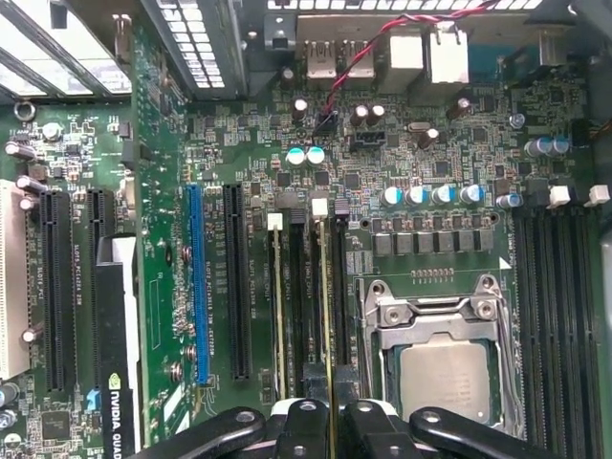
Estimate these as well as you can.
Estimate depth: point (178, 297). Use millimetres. 143 millimetres
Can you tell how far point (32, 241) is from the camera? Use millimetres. 174 millimetres
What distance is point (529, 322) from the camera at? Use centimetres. 19.0 centimetres
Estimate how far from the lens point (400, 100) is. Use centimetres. 18.9 centimetres
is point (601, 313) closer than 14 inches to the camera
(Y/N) Y
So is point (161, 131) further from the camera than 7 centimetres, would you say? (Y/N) Y
